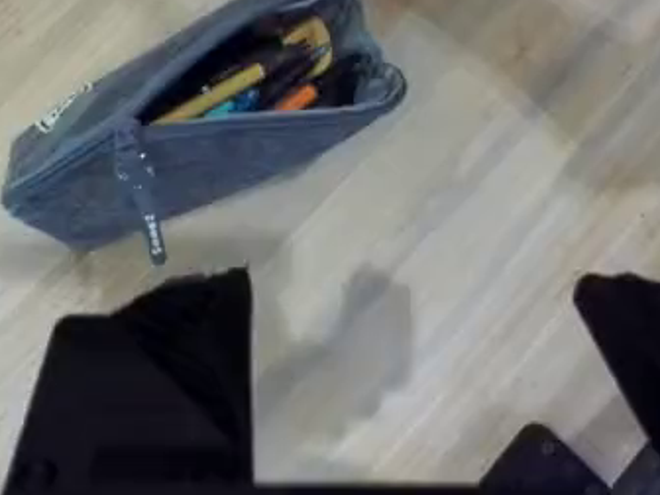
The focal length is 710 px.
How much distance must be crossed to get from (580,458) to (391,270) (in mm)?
171

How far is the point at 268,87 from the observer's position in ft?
1.370

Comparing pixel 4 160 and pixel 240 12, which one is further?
pixel 4 160

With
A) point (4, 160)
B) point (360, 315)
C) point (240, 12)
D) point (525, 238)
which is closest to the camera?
point (240, 12)

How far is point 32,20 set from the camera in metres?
0.420

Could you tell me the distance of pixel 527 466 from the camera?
0.473 metres

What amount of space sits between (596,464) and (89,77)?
1.349ft

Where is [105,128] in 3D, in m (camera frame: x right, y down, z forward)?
(-0.108, -0.057, 0.335)

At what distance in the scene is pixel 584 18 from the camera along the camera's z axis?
0.513 metres

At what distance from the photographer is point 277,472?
1.452 feet

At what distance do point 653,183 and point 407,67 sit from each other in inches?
7.46

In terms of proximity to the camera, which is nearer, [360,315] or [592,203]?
[360,315]

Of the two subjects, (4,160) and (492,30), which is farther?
(492,30)

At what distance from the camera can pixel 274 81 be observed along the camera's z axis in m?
0.418

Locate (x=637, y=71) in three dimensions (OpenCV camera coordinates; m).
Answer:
(0.211, -0.122, 0.520)

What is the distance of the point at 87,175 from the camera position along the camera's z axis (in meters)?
0.352

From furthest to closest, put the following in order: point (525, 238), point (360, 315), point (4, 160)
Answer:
point (525, 238)
point (360, 315)
point (4, 160)

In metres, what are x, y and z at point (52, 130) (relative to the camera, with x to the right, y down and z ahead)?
(-0.146, -0.062, 0.363)

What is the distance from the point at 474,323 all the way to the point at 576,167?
0.422 feet

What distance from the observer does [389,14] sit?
0.478 meters

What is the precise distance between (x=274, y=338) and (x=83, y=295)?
12.0cm

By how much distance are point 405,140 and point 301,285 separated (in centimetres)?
11.8

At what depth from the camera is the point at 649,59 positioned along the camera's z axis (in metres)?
0.523
